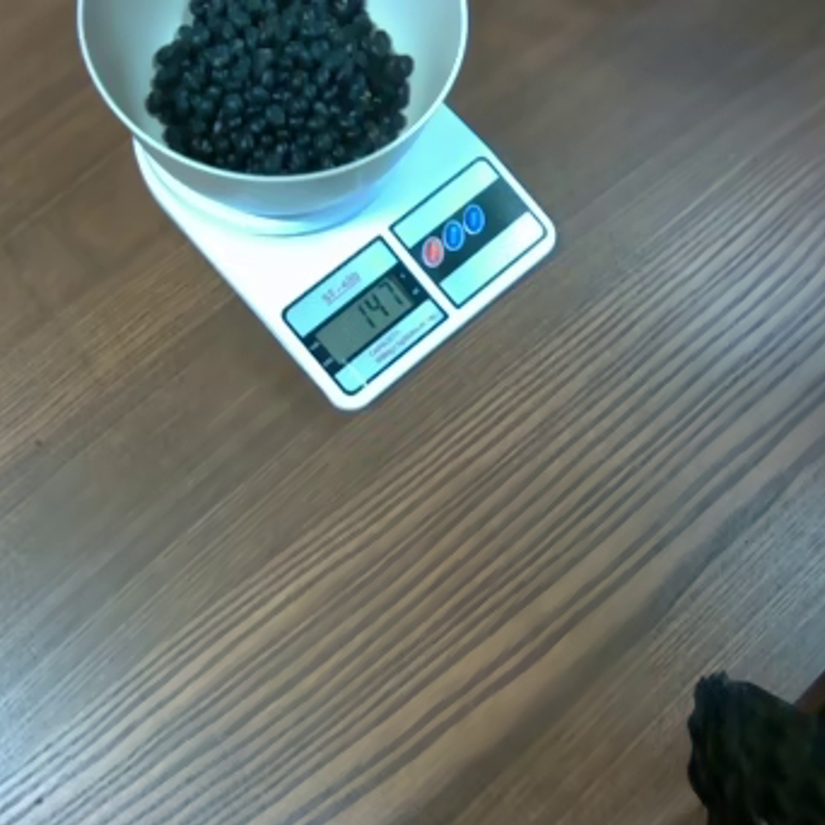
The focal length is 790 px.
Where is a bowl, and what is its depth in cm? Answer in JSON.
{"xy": [259, 194], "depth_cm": 33.4}
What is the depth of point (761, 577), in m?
0.397
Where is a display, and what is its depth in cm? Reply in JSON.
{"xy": [382, 302], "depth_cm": 39.5}
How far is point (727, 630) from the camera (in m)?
0.391
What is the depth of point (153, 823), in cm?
35.9
